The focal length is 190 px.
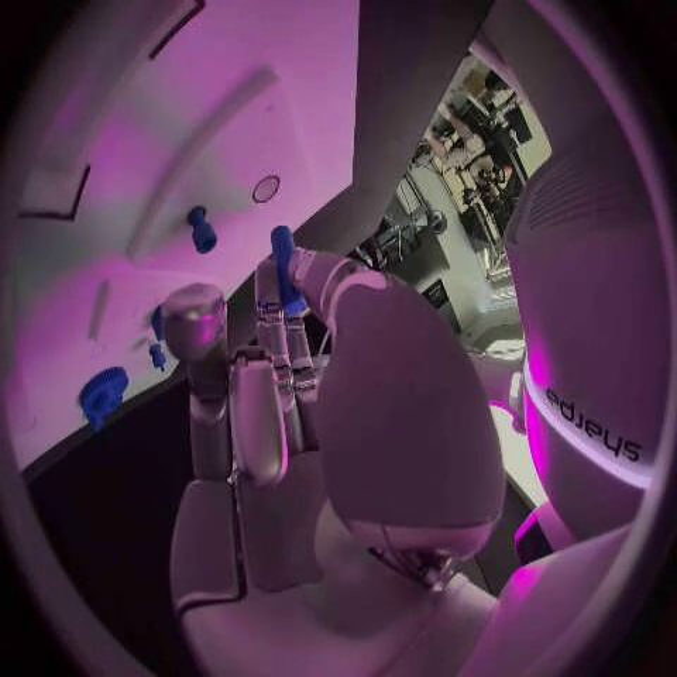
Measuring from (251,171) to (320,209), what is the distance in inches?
5.35

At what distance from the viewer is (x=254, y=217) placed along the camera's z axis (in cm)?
13.3

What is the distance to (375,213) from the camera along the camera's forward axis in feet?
1.33

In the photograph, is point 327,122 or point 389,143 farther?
point 389,143

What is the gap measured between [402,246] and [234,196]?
4.699 feet

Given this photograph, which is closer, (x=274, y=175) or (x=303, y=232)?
(x=274, y=175)

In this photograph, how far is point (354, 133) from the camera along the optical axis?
127mm

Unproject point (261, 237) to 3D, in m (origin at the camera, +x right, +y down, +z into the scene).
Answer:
(-0.070, -0.078, 0.169)

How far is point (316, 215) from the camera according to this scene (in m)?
0.22

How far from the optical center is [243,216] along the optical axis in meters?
0.12

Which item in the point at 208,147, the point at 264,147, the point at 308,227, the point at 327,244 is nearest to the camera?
the point at 208,147

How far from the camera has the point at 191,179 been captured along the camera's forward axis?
6.5 cm

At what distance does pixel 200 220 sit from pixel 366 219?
37.8cm

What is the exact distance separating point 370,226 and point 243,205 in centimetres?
43.5

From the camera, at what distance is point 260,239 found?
0.17m

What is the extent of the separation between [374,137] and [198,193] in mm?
166

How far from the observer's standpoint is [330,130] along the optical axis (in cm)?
10.8

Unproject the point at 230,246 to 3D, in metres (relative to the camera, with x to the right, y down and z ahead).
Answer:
(-0.087, -0.061, 0.141)

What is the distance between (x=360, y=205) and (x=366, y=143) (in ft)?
0.49

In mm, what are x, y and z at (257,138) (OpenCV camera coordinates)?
(-40, -84, 76)

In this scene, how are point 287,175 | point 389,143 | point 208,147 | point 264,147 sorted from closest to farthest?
point 208,147 → point 264,147 → point 287,175 → point 389,143

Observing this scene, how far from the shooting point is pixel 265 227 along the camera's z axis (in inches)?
6.29

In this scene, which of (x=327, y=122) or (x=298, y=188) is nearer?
(x=327, y=122)
